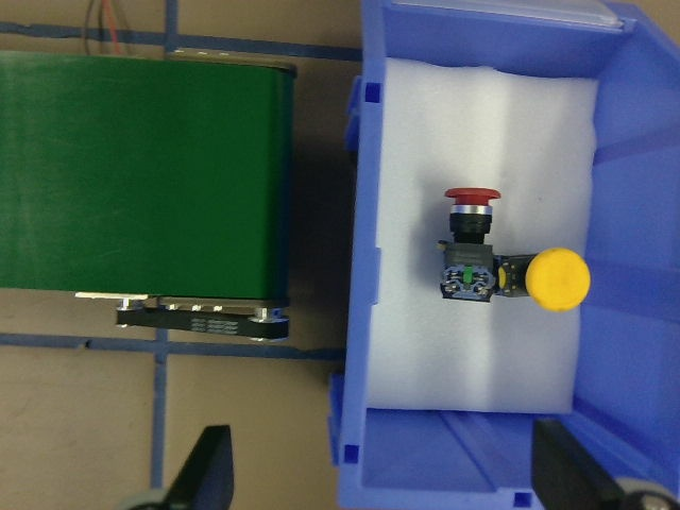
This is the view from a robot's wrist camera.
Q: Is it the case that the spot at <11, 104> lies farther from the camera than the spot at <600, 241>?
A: no
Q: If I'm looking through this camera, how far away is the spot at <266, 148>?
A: Its depth is about 317 mm.
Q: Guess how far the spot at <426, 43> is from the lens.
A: Depth: 347 mm.
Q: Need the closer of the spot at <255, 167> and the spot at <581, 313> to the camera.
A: The spot at <255, 167>, I think.
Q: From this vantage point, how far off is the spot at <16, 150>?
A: The camera is 308 mm from the spot at <16, 150>.
